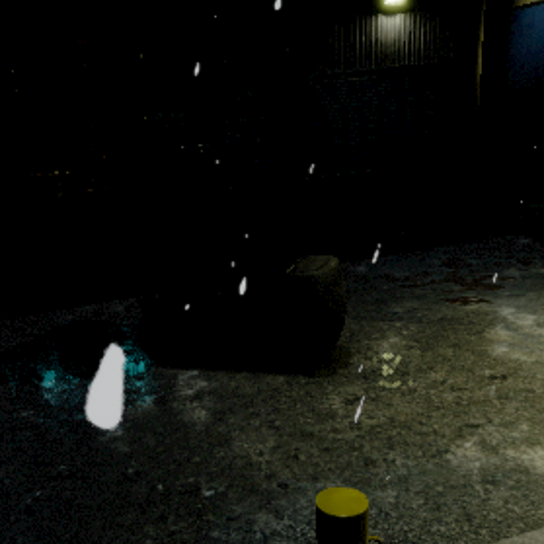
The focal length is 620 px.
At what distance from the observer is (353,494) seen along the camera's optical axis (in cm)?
254

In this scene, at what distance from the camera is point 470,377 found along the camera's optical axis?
7.03 meters

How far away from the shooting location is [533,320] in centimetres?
880

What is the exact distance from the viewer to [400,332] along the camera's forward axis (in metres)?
8.60

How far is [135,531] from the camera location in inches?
174

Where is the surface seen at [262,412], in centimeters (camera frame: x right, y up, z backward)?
(-12, -149, -635)

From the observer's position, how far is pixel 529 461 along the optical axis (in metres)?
5.28

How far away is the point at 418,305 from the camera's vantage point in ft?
32.1

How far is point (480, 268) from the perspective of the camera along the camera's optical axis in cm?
1180

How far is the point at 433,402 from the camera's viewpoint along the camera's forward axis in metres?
6.43
